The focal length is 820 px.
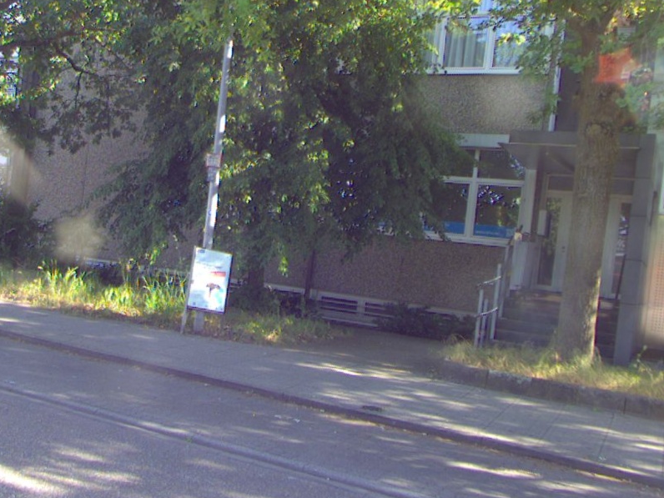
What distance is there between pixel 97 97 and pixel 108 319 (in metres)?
13.0

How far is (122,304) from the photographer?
1277 centimetres

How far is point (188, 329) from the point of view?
39.4ft

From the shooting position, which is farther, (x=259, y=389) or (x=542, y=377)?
(x=542, y=377)

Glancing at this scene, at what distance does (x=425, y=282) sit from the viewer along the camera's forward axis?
2004 cm

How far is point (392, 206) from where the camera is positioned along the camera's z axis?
15512mm

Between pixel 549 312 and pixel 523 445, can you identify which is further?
pixel 549 312

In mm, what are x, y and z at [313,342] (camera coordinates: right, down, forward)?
(-331, 1469, 13609)

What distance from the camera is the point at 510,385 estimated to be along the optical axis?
10.5m

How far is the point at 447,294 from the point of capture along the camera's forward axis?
19.9 meters

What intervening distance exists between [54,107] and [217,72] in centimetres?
1252

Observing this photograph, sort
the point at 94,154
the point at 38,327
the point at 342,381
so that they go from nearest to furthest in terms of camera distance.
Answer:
1. the point at 342,381
2. the point at 38,327
3. the point at 94,154

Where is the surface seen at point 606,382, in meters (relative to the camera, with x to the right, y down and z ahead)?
(3.18, 1.53, 10.57)

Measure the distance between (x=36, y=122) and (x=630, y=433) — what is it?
17850 millimetres

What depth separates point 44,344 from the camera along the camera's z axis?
977cm

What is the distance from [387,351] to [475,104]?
323 inches

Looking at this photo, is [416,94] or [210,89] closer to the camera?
[210,89]

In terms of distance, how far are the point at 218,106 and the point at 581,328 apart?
628 cm

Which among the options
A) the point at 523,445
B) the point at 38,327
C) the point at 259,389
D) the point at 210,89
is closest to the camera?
the point at 523,445

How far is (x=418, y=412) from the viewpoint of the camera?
879 cm

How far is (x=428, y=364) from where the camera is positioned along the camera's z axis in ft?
40.2

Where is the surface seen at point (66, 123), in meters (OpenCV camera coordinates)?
(-6.98, -3.22, 20.89)

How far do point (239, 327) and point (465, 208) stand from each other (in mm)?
12242
